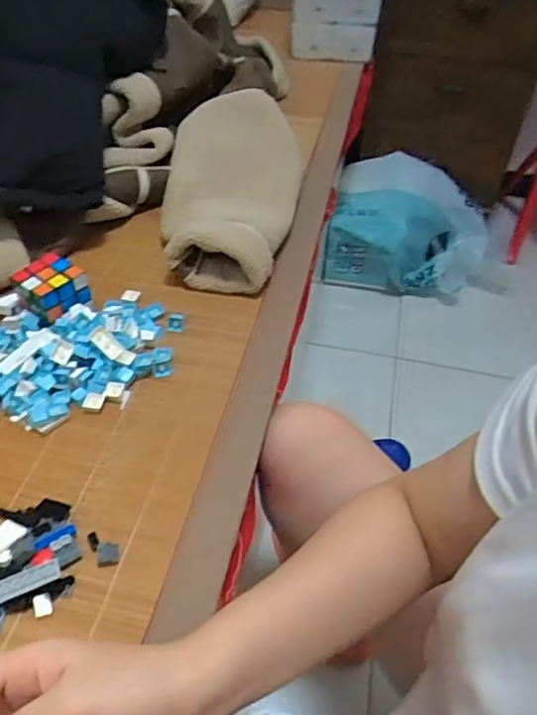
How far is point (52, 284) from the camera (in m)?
0.617
